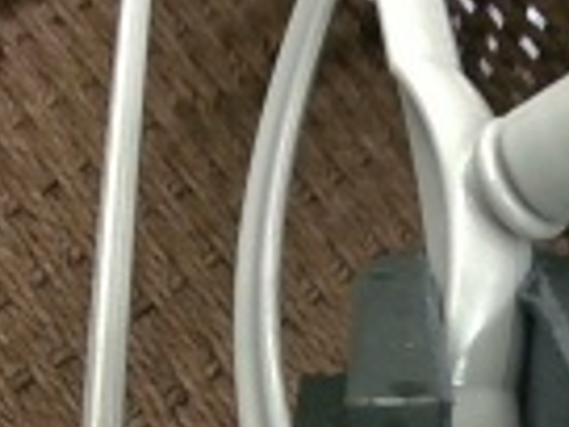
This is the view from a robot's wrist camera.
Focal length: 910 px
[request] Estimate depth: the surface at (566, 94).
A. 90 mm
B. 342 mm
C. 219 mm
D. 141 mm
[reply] A
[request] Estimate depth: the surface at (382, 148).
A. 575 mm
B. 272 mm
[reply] B
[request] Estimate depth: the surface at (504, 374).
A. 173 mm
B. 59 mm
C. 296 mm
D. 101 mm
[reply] D
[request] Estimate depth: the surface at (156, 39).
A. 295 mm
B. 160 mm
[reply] A
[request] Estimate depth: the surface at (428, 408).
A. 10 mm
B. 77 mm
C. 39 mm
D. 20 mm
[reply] B
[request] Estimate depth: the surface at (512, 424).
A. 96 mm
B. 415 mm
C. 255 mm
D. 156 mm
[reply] A
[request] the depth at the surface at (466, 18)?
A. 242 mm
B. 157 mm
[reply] A
